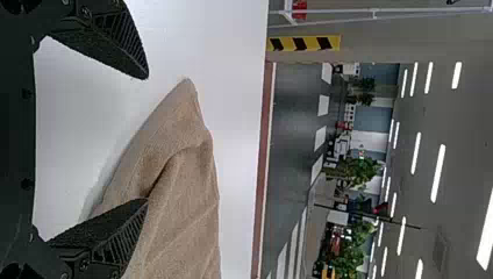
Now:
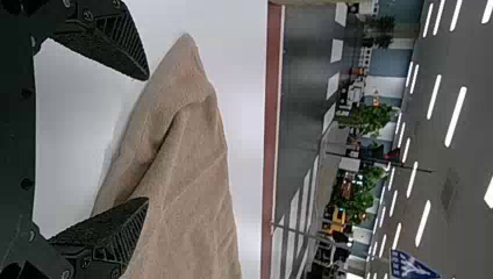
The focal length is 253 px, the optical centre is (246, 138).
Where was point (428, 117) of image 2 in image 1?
[412, 173]
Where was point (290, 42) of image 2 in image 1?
[280, 95]
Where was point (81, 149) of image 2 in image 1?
[60, 193]
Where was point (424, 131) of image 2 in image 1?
[410, 187]
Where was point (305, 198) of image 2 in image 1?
[293, 253]
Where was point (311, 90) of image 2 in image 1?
[299, 141]
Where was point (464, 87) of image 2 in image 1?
[443, 145]
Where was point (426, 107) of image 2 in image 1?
[409, 162]
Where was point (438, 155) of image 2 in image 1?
[426, 211]
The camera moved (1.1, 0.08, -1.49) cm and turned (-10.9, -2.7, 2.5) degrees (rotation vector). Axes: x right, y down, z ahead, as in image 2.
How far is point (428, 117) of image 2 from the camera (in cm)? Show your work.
In image 1: (412, 173)
Lens distortion: small
Corrected for the turn = (412, 173) rotated by (10.9, 2.7, -2.5) degrees = (429, 117)
Parallax in x = 429 − 428 = 1 px, too small to triangulate
Depth ≈ 745.6 cm
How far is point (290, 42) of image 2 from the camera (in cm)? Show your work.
In image 1: (280, 95)
Lens distortion: small
Corrected for the turn = (280, 95) rotated by (10.9, 2.7, -2.5) degrees = (291, 41)
Parallax in x = 291 − 290 = 1 px, too small to triangulate
Depth ≈ 323.7 cm
